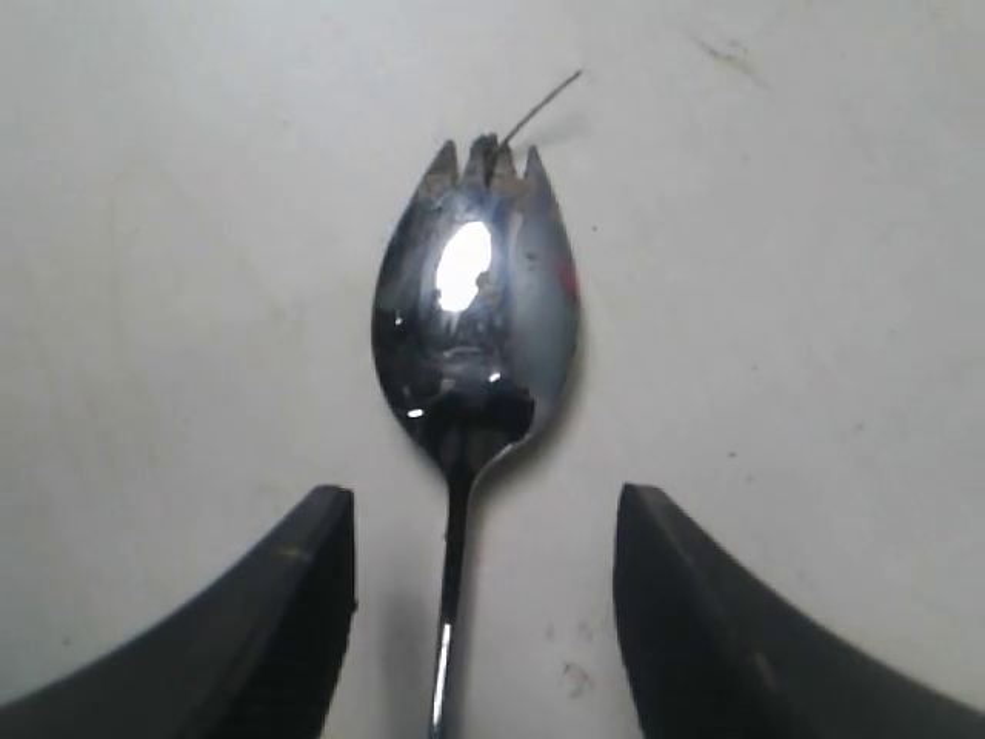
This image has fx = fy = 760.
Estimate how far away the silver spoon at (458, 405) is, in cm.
14.2
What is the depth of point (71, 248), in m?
0.154
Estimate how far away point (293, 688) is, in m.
0.087
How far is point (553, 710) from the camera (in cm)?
14.9
